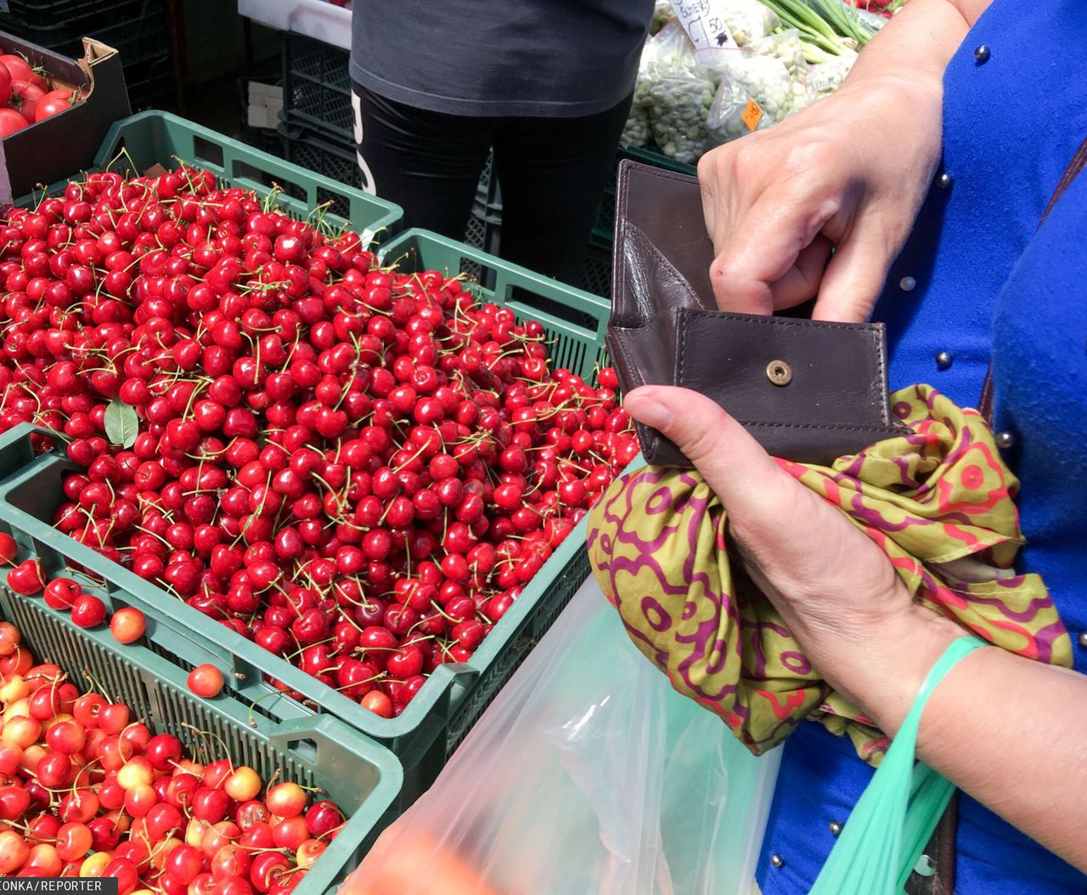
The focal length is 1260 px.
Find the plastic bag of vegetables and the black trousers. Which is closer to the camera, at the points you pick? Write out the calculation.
Plastic bag of vegetables: pixel (678, 96), depth: about 198.1 cm
Black trousers: pixel (522, 167), depth: about 156.9 cm
Comparison: 156.9 < 198.1
Closer: black trousers
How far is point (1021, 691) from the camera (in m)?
0.843
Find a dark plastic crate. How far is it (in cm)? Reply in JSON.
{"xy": [318, 88], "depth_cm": 204.6}
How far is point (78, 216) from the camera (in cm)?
143.6
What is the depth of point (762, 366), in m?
0.926
